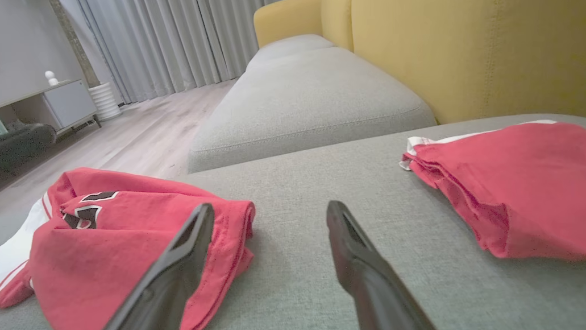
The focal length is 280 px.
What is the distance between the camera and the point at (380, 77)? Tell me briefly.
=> Measured from the camera, the point at (380, 77) is 30.6 in away.
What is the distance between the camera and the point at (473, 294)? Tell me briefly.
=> Measured from the camera, the point at (473, 294) is 6.6 in away.
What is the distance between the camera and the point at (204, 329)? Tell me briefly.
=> Measured from the camera, the point at (204, 329) is 6.6 in away.
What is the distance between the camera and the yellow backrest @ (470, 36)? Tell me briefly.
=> Measured from the camera, the yellow backrest @ (470, 36) is 20.3 in away.
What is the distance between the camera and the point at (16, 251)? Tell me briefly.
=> Measured from the camera, the point at (16, 251) is 11.1 in away.
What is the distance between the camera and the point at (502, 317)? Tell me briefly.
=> Measured from the camera, the point at (502, 317) is 6.0 in away.
